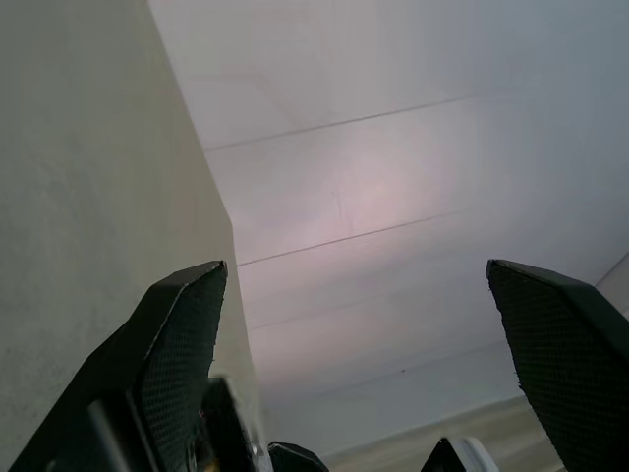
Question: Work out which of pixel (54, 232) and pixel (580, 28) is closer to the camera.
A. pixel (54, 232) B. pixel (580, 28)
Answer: A

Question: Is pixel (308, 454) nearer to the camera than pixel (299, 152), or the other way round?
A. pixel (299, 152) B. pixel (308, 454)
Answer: B

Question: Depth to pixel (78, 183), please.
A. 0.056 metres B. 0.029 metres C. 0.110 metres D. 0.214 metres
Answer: D

